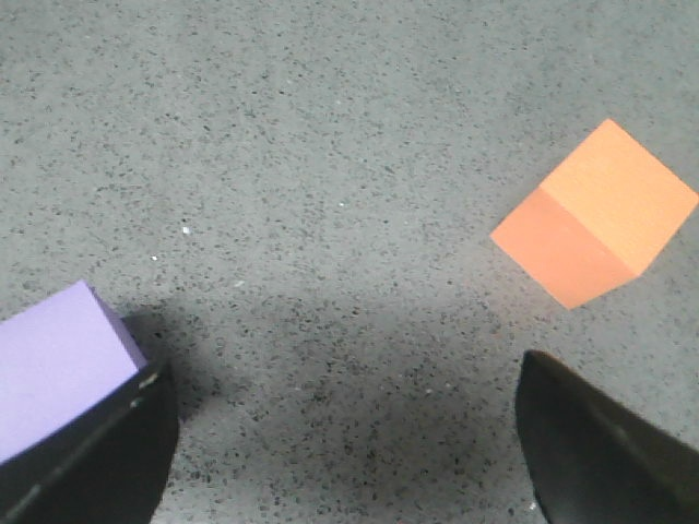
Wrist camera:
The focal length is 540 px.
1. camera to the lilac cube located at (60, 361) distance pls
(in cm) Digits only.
19.2
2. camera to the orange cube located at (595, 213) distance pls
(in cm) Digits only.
24.9
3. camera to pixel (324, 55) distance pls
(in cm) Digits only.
33.4
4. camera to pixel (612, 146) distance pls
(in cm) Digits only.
26.4
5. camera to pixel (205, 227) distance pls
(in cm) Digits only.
28.2
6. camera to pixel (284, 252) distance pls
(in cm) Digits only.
28.3
